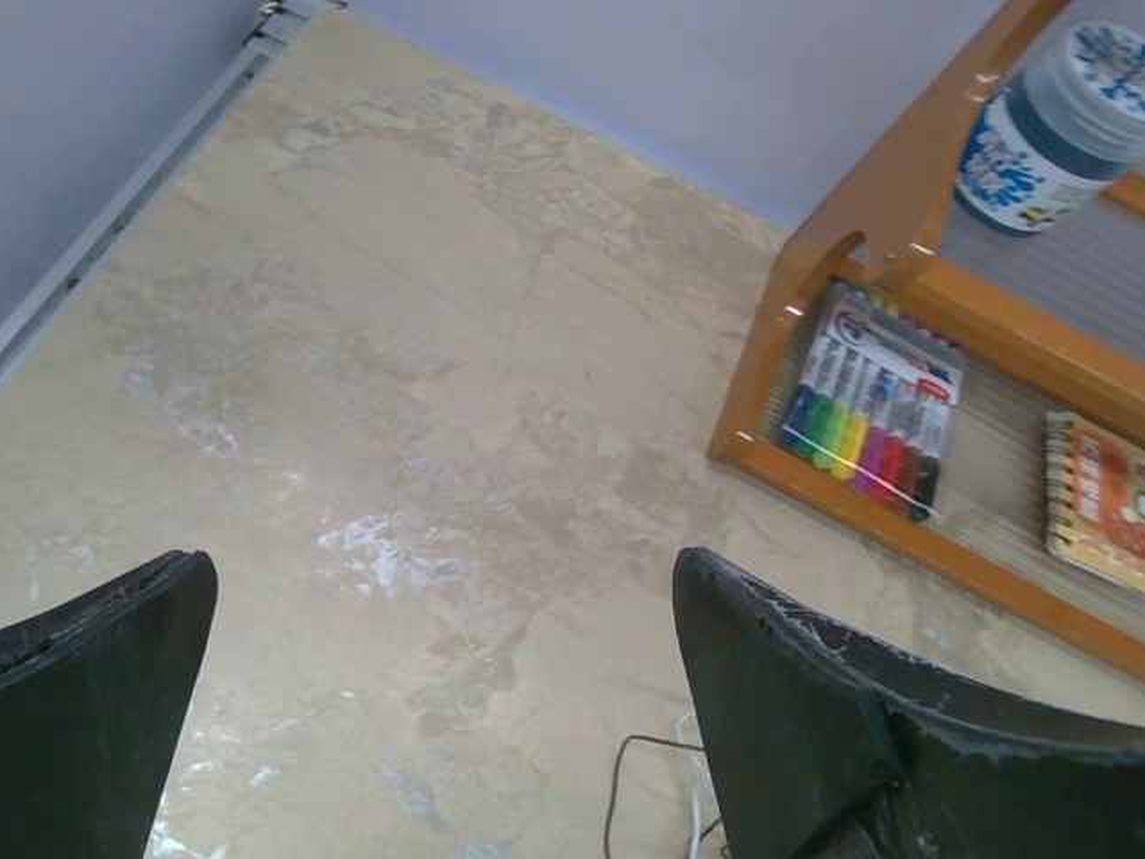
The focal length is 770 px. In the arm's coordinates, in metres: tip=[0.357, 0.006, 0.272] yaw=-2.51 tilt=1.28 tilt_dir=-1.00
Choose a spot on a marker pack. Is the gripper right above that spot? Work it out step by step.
Marker pack: pixel (866, 425)
Where the gripper would land: (356, 707)
Error right in the picture ≈ 0.287 m
Error up in the picture ≈ 0.163 m
Picture right, in the arm's axes = (cos(yaw), sin(yaw)) = (cos(-2.51), sin(-2.51)) = (-0.807, -0.590)
Picture up, in the arm's axes = (-sin(yaw), cos(yaw)) = (0.590, -0.807)
Move = error right * picture right + error up * picture up = 0.287 * (-0.807, -0.590) + 0.163 * (0.590, -0.807) = (-0.135, -0.301) m
New position = tip + move = (0.357, 0.006) + (-0.135, -0.301) = (0.222, -0.295) m
Distance to move = sqrt((-0.135)^2 + (-0.301)^2) = 0.330 m
Lined up (within 0.02 m)? 0.330 >= 0.02, so no
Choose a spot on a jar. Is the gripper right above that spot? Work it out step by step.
Jar: pixel (1092, 106)
Where the gripper would land: (356, 707)
Error right in the picture ≈ 0.269 m
Error up in the picture ≈ 0.217 m
Picture right, in the arm's axes = (cos(yaw), sin(yaw)) = (cos(-2.51), sin(-2.51)) = (-0.807, -0.590)
Picture up, in the arm's axes = (-sin(yaw), cos(yaw)) = (0.590, -0.807)
Move = error right * picture right + error up * picture up = 0.269 * (-0.807, -0.590) + 0.217 * (0.590, -0.807) = (-0.089, -0.334) m
New position = tip + move = (0.357, 0.006) + (-0.089, -0.334) = (0.268, -0.328) m
Distance to move = sqrt((-0.089)^2 + (-0.334)^2) = 0.346 m
Lined up (within 0.02 m)? 0.346 >= 0.02, so no
